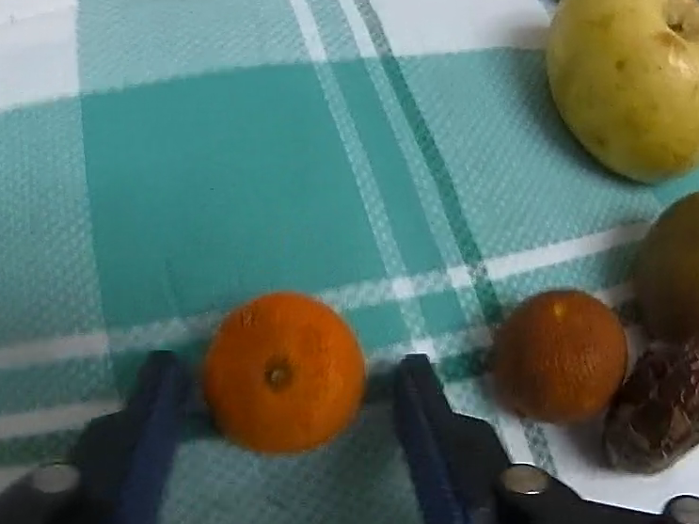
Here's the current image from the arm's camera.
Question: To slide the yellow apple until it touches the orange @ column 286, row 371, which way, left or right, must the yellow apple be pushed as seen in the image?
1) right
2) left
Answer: 2

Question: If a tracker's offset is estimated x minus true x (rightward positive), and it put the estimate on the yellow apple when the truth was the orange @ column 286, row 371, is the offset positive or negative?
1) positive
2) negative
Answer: 1

